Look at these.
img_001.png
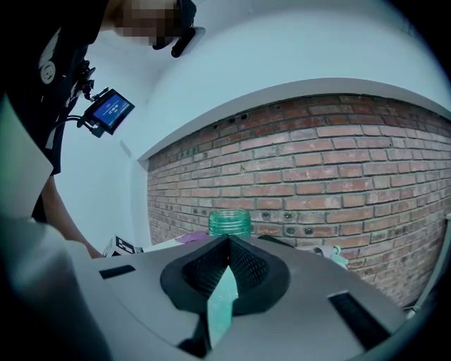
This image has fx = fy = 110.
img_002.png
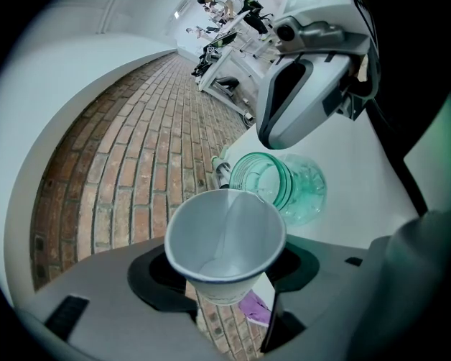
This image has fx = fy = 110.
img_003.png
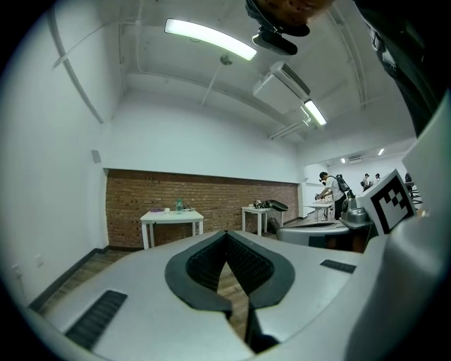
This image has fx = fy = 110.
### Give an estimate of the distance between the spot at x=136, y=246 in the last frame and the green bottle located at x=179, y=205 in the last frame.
roughly 1203 millimeters

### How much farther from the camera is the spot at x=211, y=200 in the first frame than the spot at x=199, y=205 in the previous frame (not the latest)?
513 millimeters

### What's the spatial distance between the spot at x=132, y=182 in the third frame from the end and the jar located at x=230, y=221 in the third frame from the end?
roughly 1451 millimeters

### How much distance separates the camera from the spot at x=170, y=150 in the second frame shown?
roughly 465 millimeters

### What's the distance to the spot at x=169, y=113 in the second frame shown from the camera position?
roughly 572 millimeters

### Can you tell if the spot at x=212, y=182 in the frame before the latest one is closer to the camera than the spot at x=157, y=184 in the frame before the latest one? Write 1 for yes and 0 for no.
0

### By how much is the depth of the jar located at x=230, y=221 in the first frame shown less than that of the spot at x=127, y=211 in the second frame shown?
122 millimeters

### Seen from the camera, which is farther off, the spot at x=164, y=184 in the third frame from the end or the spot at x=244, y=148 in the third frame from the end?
the spot at x=164, y=184 in the third frame from the end

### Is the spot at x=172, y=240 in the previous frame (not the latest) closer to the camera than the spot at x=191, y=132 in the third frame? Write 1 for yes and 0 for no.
1

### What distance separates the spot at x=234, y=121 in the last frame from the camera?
roughly 2597 millimeters

